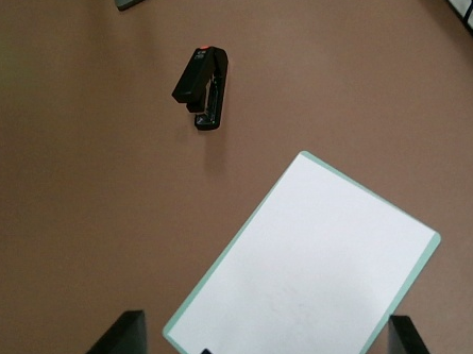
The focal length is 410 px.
How far must you still advance to be level with the white clipboard at (282, 318)?
Options: 5.0 in | 12.8 in | 20.4 in | 8.0 in
=> 12.8 in
